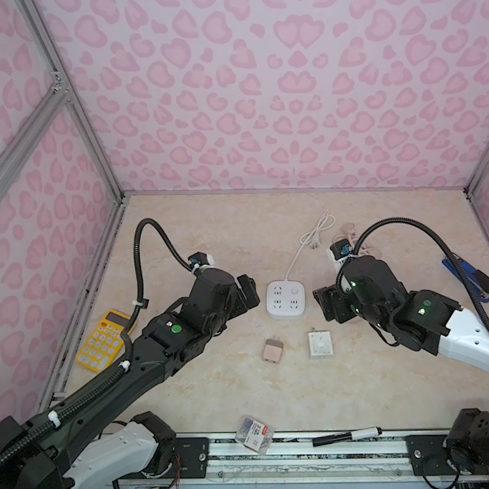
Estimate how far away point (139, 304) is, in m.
0.640
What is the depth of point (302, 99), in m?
1.023
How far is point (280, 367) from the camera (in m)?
0.869
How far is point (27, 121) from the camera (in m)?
0.830
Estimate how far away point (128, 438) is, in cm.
60.1
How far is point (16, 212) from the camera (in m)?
0.814
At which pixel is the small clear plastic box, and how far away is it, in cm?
(252, 433), 75.7 cm
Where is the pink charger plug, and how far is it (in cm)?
(273, 347), 88.1 cm
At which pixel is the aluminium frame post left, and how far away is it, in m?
(51, 61), 0.892 m
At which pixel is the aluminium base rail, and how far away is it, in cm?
(383, 461), 75.5 cm
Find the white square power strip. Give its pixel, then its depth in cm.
(285, 299), 95.1 cm
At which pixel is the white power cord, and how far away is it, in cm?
(307, 238), 109.4 cm
